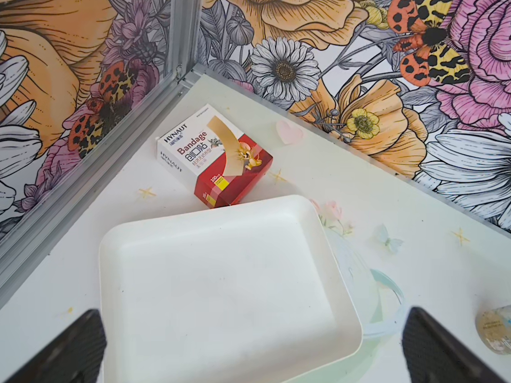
Please report the left/right offset of the white tray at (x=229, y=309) from the gripper.
(A) left 3.4 cm
(B) right 3.4 cm
Answer: A
The red-and-white bandage box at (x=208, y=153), relative to the gripper: left side or right side?
(A) right
(B) left
Answer: B
Along the gripper's forward direction, how far do the fingertips have left to the red-and-white bandage box?
(A) 16.3 cm
(B) 118.7 cm
(C) 61.3 cm
(D) 31.6 cm
Answer: D
